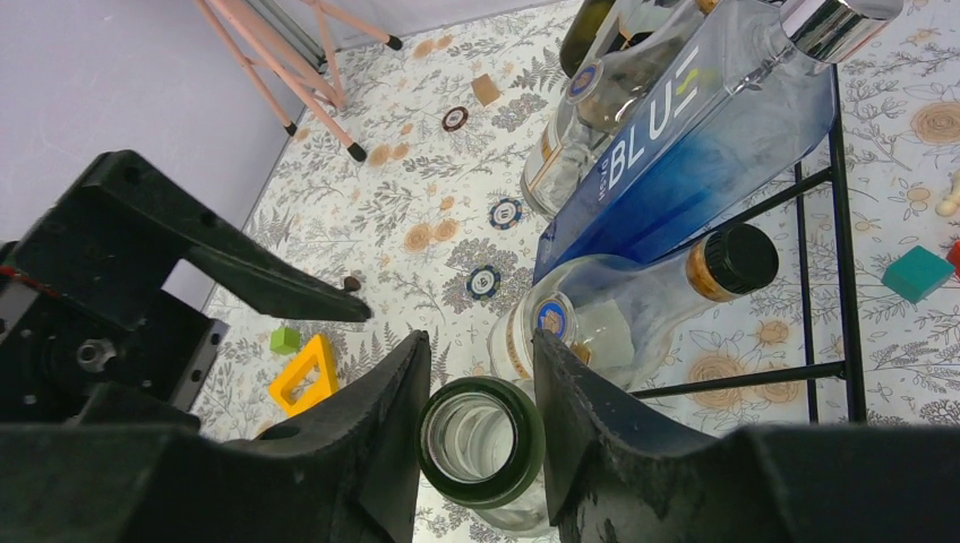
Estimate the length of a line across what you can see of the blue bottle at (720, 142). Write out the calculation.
Actual size ≈ 7.5 cm
Edges: (652, 90), (769, 179)
Size in pixels = √((769 − 652)² + (179 − 90)²) = 147 px
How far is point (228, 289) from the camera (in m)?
0.229
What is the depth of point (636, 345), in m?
0.261
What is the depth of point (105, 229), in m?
0.195
